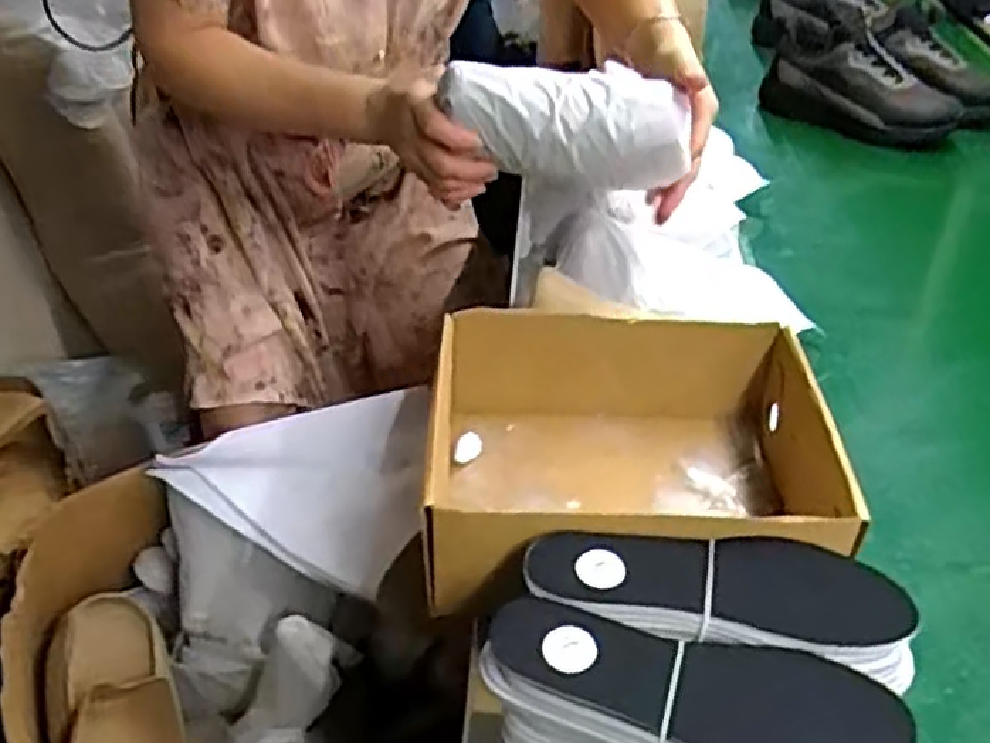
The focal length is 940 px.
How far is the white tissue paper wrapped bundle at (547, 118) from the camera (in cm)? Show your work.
Edges: (438, 103), (690, 107)
Actual span ≈ 20.5 cm
Span in the image = √((690 − 438)² + (107 − 103)²) = 252 px
Depth = focal length × actual span ÷ span in the image = 940 × 20.5 ÷ 252 = 76.5 cm
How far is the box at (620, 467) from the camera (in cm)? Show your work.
Edges: (421, 544), (859, 482)
Actual span ≈ 31.8 cm
Span in the image = √((859 − 421)² + (544 − 482)²) = 442 px
Depth = focal length × actual span ÷ span in the image = 940 × 31.8 ÷ 442 = 67.6 cm
